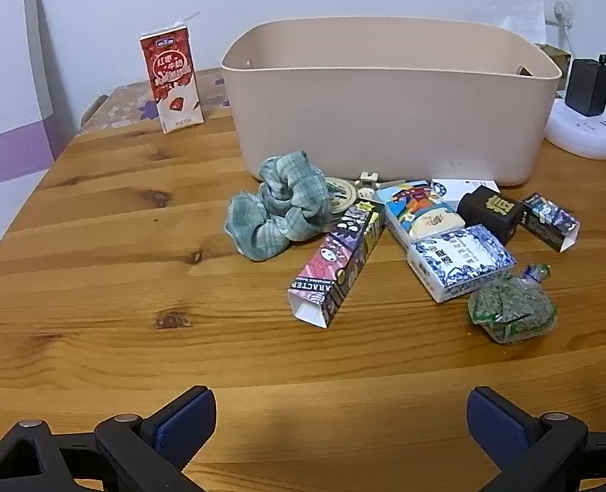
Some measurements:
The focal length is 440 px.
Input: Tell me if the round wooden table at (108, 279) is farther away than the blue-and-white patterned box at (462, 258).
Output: yes
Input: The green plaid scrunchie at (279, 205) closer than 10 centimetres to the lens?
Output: no
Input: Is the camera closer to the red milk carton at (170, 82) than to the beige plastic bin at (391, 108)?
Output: no
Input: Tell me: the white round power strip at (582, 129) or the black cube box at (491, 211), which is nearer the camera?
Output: the black cube box
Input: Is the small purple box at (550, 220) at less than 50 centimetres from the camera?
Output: yes
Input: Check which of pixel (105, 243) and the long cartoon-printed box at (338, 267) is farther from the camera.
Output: pixel (105, 243)
